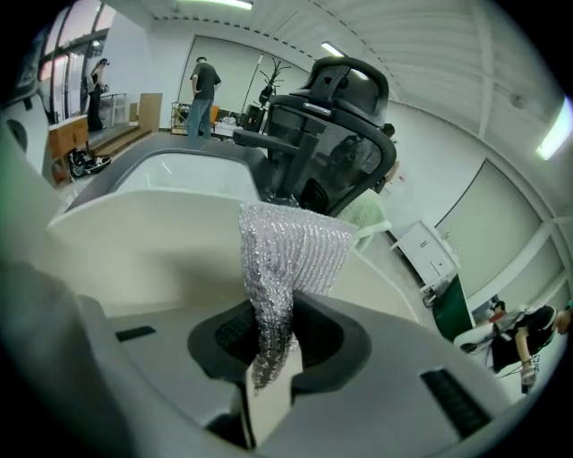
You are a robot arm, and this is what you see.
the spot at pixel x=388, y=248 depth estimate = 2.151 meters.
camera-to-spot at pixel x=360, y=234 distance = 0.646 meters.
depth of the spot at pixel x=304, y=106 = 0.329 meters.
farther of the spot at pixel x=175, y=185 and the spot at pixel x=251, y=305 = The spot at pixel x=175, y=185.
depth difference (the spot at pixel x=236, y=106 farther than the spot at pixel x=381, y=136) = 2.514 meters.
